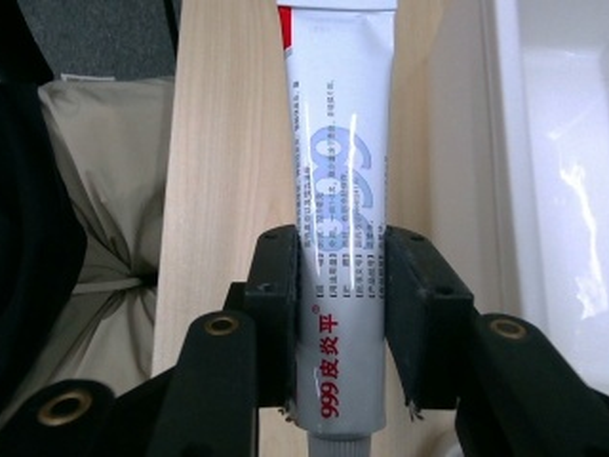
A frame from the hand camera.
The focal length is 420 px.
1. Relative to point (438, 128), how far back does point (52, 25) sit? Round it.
~0.82 meters
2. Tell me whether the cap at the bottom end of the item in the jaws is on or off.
The cap is on.
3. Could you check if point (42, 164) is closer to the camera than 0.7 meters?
yes
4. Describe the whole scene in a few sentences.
A black two-jawed gripper holds a white tube with red and blue print above a light wood surface. A glossy white container stands to the right of the tube. On the left, beige fabric and something black can be seen beyond the edge of the wood, with grey flooring at the top.
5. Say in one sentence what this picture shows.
The picture shows a black gripper grasping a white tube labelled 999 over a light wood surface, next to a white container.
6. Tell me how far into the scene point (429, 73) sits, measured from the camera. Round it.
~0.29 meters
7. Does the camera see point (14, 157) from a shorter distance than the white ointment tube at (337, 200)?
no
